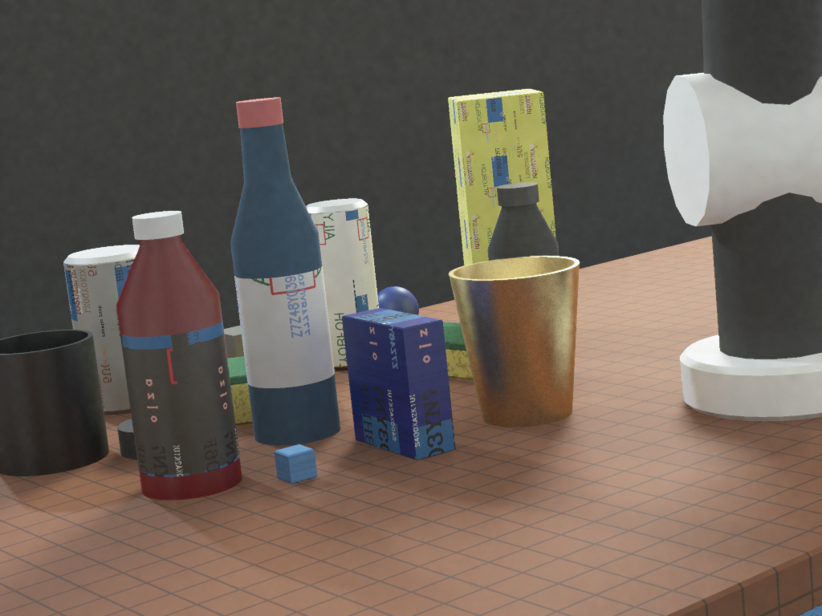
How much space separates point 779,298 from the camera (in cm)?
102.7

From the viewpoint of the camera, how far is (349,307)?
1281 mm

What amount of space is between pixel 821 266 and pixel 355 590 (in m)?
0.413

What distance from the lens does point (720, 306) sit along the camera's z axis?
1.060 m

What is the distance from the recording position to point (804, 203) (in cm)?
101.9

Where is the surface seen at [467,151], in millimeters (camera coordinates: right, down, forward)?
(45, -125, 1277)

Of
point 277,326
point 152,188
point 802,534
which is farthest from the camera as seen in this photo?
point 152,188

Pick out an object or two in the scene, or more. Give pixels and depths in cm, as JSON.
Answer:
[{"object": "cup", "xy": [520, 336], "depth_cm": 104.8}, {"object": "block", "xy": [295, 464], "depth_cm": 99.0}]

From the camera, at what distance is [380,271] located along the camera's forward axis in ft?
6.253

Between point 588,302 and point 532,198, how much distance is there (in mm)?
338

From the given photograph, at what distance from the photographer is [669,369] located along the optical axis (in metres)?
1.186

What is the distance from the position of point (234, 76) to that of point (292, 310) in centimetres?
74.6

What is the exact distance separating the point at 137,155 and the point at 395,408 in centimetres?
75.8

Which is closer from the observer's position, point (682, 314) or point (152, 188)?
point (682, 314)

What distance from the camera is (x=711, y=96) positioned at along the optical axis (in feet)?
3.286

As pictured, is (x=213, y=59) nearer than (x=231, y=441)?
No

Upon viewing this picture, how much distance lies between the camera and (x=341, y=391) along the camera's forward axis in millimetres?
1226

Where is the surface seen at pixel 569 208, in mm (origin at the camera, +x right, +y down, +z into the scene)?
(207, -130, 2092)
